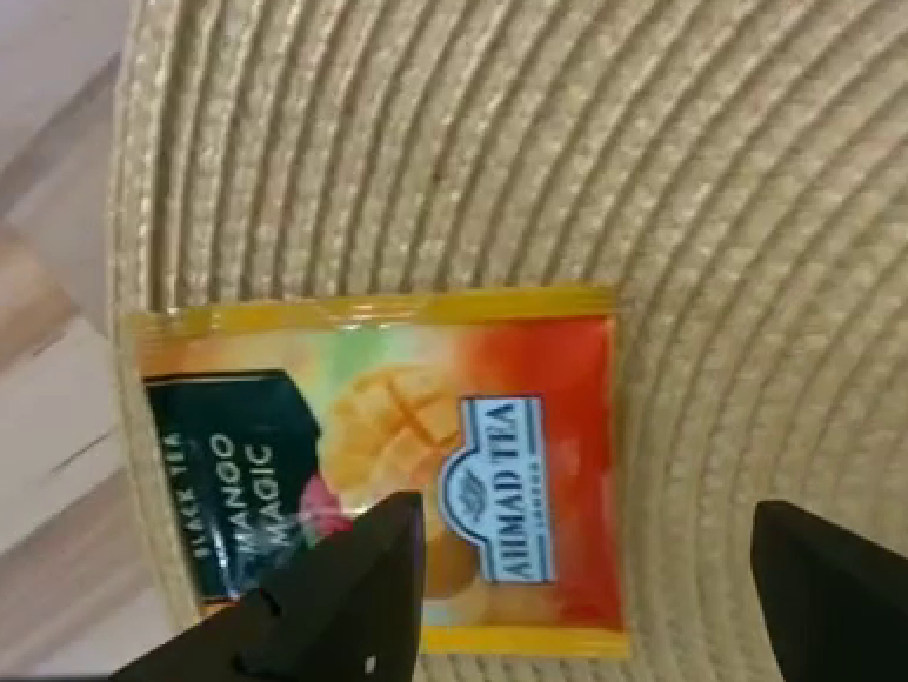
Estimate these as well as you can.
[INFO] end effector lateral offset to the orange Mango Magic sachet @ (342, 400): left 4.2 cm
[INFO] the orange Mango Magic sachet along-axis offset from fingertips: 2.5 cm
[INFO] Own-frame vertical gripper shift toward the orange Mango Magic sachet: up
